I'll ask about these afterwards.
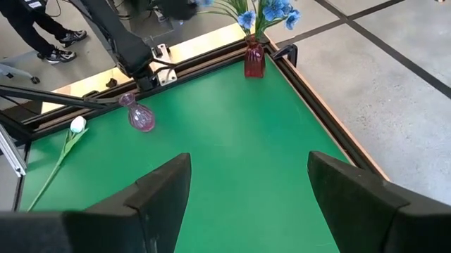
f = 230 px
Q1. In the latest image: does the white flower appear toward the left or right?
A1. left

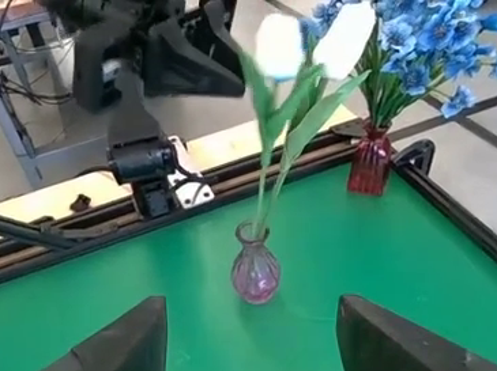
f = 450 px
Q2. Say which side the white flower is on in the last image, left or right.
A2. right

